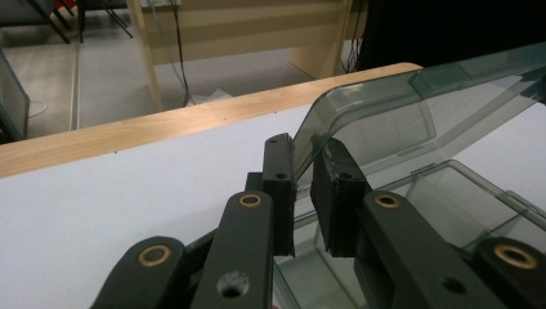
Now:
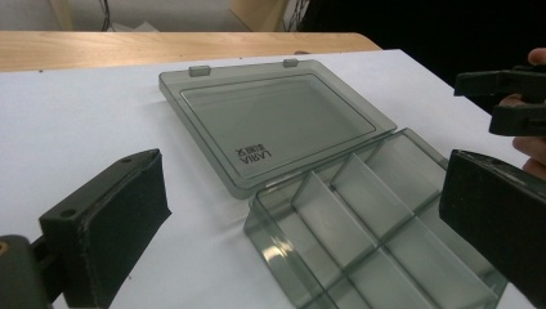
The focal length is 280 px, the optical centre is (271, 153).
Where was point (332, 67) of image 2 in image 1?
hidden
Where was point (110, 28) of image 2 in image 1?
[189, 101]
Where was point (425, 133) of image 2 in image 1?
[488, 157]
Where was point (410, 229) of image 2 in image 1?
hidden
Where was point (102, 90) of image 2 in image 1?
[156, 161]
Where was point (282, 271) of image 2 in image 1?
out of view
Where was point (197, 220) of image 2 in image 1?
hidden
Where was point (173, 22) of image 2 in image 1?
[240, 84]
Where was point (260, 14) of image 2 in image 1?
[317, 61]
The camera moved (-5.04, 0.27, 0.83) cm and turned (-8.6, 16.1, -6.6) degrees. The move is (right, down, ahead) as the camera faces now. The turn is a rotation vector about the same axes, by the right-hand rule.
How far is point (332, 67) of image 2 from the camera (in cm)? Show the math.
In image 1: hidden, so can't triangulate
Depth by eye ≈ 41.5 cm
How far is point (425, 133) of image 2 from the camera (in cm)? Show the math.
In image 1: (488, 157)
Lens distortion: small
Corrected for the turn = (488, 157) rotated by (8.6, -16.1, 6.6) degrees = (383, 134)
Shift in x = 383 − 425 = -42 px
Pixels from centre = 383 − 271 = 112 px
Depth = (focal length × move right − pixels from centre × move ahead) / shift = (280 × (-5.04) − 112 × 0.83) / (-42) = (-1411.2 − 92.96) / (-42) = -1504.16 / (-42) = 35.8 cm
